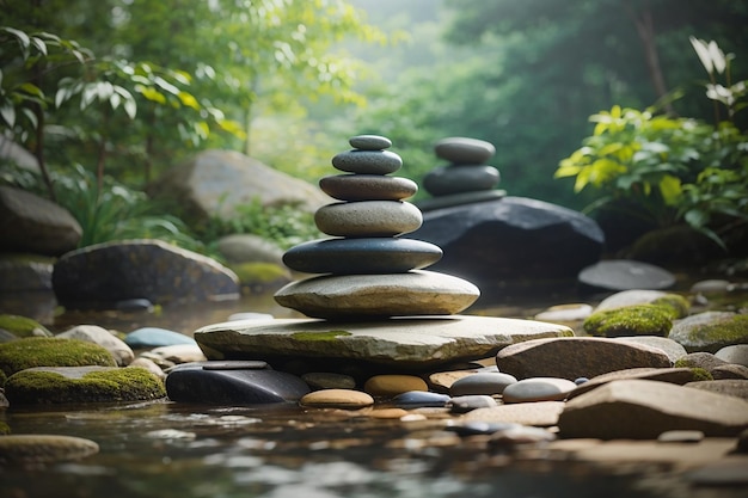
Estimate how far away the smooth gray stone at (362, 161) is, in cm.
446.9
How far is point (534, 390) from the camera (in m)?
3.26
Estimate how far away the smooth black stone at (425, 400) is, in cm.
339.8
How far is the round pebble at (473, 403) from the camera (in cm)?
317.6
